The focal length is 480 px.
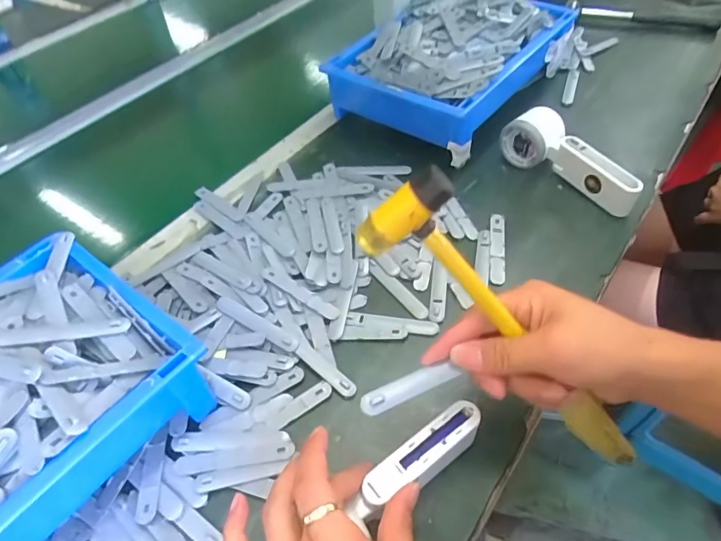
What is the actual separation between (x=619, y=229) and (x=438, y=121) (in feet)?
0.749

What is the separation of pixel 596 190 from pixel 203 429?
1.509 feet

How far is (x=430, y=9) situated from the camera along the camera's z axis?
647 mm

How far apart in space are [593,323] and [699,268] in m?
0.477

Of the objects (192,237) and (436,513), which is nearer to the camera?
(436,513)

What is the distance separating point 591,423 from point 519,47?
46.9 centimetres

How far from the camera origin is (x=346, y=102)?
635 mm

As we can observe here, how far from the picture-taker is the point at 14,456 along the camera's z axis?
0.311 m

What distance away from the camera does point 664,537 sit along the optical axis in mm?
938

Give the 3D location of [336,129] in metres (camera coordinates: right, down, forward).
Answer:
(-0.032, -0.188, 0.642)

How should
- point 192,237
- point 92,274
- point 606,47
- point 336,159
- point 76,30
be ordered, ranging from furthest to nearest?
point 76,30, point 606,47, point 336,159, point 192,237, point 92,274

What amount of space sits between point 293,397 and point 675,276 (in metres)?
0.568

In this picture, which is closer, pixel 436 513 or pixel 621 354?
pixel 621 354

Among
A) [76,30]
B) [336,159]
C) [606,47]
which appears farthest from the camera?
[76,30]

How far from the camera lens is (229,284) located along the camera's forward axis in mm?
480

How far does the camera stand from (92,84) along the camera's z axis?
103.2cm

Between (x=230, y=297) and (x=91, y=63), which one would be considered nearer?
(x=230, y=297)

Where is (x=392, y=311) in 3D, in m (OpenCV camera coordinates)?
(0.031, 0.040, 0.470)

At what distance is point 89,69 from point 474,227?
0.935 m

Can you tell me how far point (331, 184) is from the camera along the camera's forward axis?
575 millimetres

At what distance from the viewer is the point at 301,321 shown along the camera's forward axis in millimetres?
459

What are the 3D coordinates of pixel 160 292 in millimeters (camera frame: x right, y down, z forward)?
(-204, 23, 489)

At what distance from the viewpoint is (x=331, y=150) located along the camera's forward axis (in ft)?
2.072
